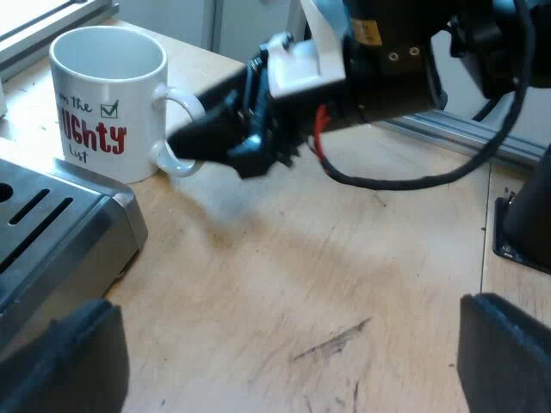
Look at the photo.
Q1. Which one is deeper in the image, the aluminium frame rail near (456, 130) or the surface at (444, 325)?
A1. The aluminium frame rail near (456, 130).

